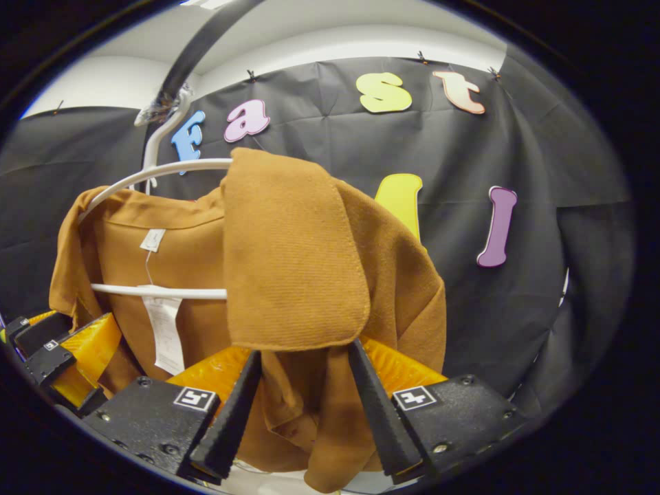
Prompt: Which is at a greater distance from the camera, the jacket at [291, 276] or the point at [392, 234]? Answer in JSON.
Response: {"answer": "point at [392, 234]"}

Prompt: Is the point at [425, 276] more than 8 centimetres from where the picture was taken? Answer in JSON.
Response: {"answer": true}

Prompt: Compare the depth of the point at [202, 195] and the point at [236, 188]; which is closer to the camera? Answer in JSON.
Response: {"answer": "point at [236, 188]"}

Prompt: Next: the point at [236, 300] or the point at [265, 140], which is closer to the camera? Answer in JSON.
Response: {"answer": "point at [236, 300]"}

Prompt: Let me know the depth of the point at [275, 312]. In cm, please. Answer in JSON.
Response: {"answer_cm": 7.3}

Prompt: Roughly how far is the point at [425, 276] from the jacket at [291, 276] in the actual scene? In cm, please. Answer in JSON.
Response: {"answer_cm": 8.2}

